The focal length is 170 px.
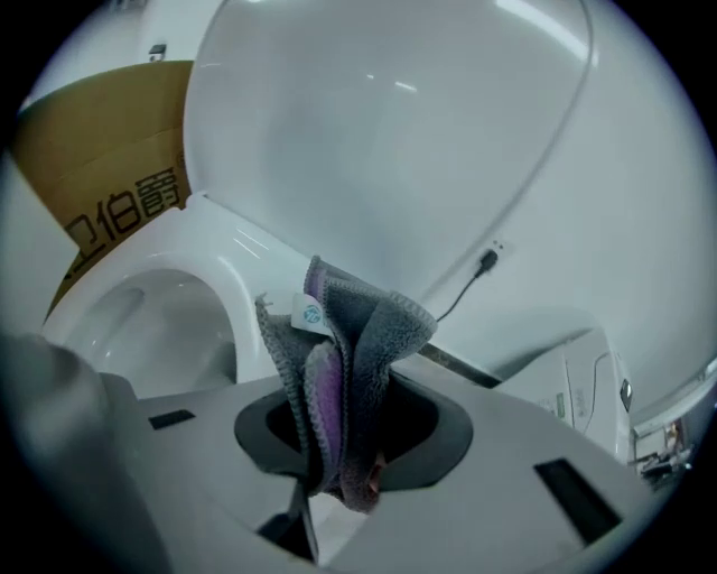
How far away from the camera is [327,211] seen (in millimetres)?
108

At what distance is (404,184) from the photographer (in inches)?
3.16

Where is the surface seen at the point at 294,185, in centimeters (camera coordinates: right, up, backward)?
(-4.9, 7.4, -11.1)

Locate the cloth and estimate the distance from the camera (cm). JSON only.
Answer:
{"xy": [348, 359], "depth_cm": 7.8}

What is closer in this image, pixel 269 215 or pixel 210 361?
pixel 269 215

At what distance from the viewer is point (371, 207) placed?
9.5 centimetres

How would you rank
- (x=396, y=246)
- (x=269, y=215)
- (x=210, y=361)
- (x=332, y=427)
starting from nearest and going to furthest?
1. (x=332, y=427)
2. (x=396, y=246)
3. (x=269, y=215)
4. (x=210, y=361)

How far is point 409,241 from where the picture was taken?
98 millimetres

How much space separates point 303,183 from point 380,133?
0.06 meters

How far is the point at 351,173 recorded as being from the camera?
0.09m

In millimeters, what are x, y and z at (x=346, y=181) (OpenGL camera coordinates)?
(-8, 61, -91)

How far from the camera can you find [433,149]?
0.207ft

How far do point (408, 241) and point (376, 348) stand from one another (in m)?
0.06

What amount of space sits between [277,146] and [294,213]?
0.179 feet

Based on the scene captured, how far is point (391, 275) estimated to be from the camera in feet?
0.38

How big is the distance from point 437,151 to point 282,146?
0.11 meters

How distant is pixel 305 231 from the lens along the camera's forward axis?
0.13 metres

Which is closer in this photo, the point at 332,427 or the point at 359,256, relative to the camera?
the point at 332,427
